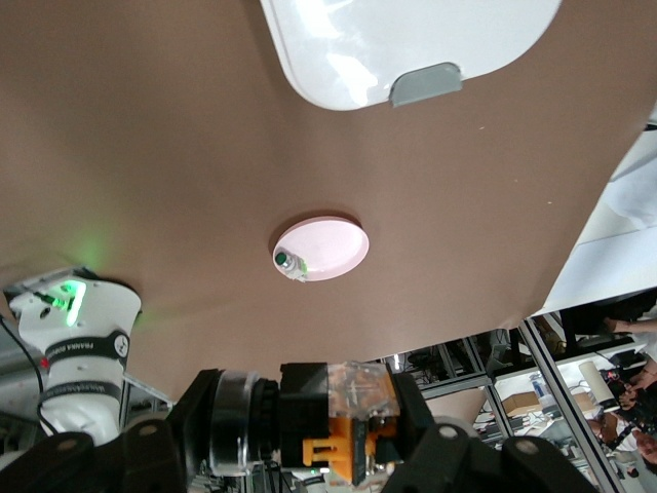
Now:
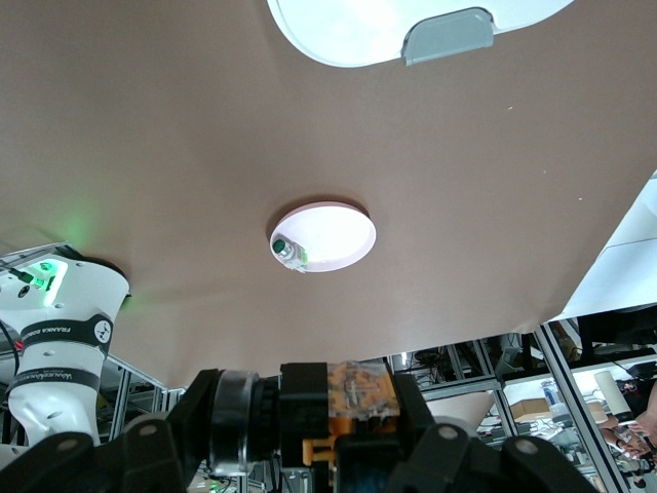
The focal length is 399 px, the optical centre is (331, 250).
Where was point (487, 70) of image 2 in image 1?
[459, 97]
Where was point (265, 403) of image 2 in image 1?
moved
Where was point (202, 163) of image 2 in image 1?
[212, 188]
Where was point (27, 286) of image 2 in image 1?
[48, 307]
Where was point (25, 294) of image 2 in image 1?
[46, 315]
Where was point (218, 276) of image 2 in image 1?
[224, 289]
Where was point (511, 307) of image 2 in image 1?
[496, 304]
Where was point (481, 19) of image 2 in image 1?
[451, 70]
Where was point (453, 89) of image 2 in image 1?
[431, 115]
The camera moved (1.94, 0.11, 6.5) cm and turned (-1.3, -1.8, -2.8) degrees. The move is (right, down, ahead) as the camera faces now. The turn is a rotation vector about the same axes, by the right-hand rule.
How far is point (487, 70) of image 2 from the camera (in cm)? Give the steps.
In image 1: (459, 97)
Lens distortion: small
Without the rotation = (459, 97) rotated by (1.3, 1.8, 2.8) degrees = (482, 92)
Shift in y = 92 - 70 = 22 px
Pixels from centre = 92 - 250 = -158 px
Depth = (focal length × move down - pixels from centre × move ahead) / shift = (399 × 0.11 - (-158) × 6.5) / 22 = (43.89 - (-1027)) / 22 = 1070.89 / 22 = 48.7 cm
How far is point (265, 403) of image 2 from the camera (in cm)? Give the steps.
In image 1: it moved, so can't triangulate
Depth by eye ≈ 13.2 cm
